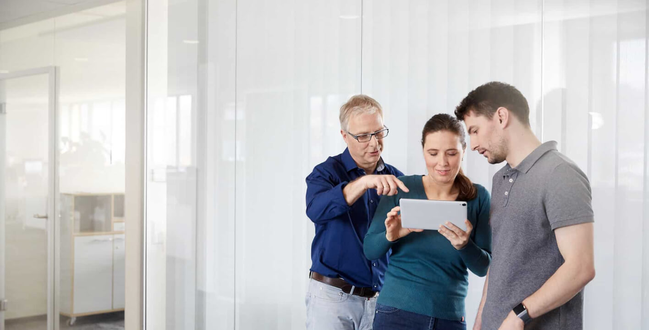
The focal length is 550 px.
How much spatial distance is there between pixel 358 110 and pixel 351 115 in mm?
37

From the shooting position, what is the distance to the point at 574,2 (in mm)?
2199

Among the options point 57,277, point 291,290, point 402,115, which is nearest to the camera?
point 402,115

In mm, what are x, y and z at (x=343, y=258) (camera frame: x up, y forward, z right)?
(-395, 2309, 79)

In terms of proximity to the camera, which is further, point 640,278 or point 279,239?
point 279,239

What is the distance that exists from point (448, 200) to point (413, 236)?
192 mm

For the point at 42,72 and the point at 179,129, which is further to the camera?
the point at 42,72

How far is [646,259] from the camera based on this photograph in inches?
81.6

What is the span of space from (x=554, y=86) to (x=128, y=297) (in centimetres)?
318

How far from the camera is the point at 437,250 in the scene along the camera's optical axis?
6.67 ft

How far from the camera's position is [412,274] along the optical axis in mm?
2027

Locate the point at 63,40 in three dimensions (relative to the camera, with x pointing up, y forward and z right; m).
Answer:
(1.00, 4.39, -2.10)

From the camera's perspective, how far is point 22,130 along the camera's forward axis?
4621mm

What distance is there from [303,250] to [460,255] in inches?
46.4

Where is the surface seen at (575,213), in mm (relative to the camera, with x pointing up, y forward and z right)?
(-143, 1615, 743)

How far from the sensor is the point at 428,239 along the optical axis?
6.73 feet

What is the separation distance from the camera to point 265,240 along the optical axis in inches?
126

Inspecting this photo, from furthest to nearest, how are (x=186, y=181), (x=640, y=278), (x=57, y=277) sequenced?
1. (x=57, y=277)
2. (x=186, y=181)
3. (x=640, y=278)

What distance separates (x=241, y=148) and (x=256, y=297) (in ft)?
2.93

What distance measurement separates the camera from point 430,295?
1.98m

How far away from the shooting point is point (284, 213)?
309 cm

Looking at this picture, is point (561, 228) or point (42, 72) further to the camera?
point (42, 72)

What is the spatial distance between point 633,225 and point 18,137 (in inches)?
181
